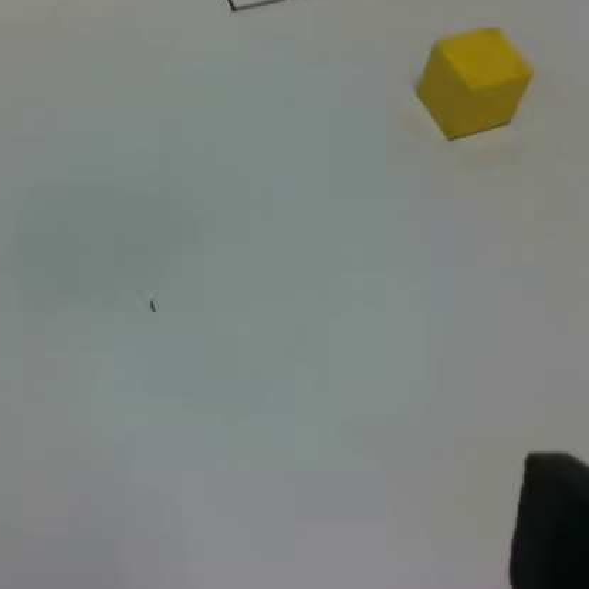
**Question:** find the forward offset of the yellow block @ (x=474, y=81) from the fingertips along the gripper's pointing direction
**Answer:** ~34.8 cm

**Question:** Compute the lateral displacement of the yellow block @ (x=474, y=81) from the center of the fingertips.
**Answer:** right 13.4 cm

